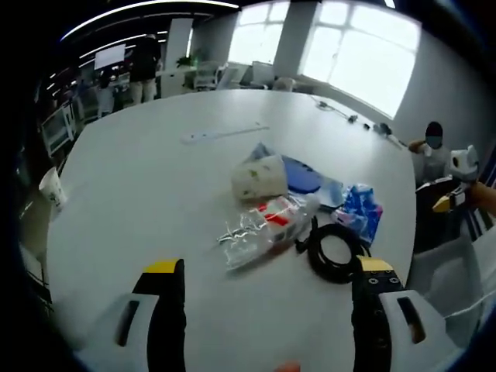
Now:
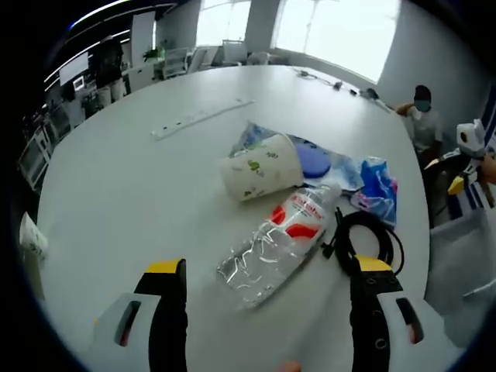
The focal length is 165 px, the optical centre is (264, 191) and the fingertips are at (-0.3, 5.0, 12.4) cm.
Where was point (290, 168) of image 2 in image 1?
[278, 180]
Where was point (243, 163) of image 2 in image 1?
[246, 171]
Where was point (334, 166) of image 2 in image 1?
[323, 187]
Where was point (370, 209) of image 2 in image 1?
[346, 224]
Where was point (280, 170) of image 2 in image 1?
[271, 180]
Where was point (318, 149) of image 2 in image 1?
[313, 172]
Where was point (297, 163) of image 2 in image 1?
[284, 177]
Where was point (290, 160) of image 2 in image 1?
[279, 173]
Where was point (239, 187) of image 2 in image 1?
[240, 187]
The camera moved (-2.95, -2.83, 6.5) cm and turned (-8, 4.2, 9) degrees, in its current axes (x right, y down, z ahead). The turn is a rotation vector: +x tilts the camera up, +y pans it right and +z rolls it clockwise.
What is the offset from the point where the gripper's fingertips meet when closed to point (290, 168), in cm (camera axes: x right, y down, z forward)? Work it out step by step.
Match in image 1: (278, 180)
Lens distortion: small
Without the rotation = (278, 180) rotated by (8, -4.2, -9) degrees = (262, 155)
Shift in x = 262 - 290 = -28 px
Pixels from centre = 262 - 264 = -2 px
Depth = (focal length × move right - pixels from centre × move ahead) / shift = (165 × (-2.95) - (-2) × 6.5) / (-28) = (-486.75 - (-13)) / (-28) = -473.75 / (-28) = 16.9 cm
Right of the camera = (x - centre x) × depth / focal length = (290 - 264) × 16.9 / 165 = 2.7 cm
Down from the camera = (y - centre y) × depth / focal length = (168 - 191) × 16.9 / 165 = -2.4 cm
From the fingertips = (right, down, depth) - fingertips = (2.7, -2.4, 16.9) - (-0.3, 5.0, 12.4) = (3.0, -7.4, 4.5) cm
Would the fingertips close on that exact spot? no
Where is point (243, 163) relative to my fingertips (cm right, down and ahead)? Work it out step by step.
Match in image 1: (246, 171)
Lens distortion: small
Without the rotation = (246, 171) rotated by (8, -4.2, -9) degrees = (228, 151)
Shift in x = 228 - 243 = -15 px
Pixels from centre = 228 - 264 = -36 px
Depth = (focal length × move right - pixels from centre × move ahead) / shift = (165 × (-2.95) - (-36) × 6.5) / (-15) = (-486.75 - (-234)) / (-15) = -252.75 / (-15) = 16.9 cm
Right of the camera = (x - centre x) × depth / focal length = (243 - 264) × 16.9 / 165 = -2.2 cm
Down from the camera = (y - centre y) × depth / focal length = (163 - 191) × 16.9 / 165 = -2.9 cm
From the fingertips = (right, down, depth) - fingertips = (-2.2, -2.9, 16.9) - (-0.3, 5.0, 12.4) = (-1.9, -7.9, 4.5) cm
Would the fingertips close on that exact spot? no
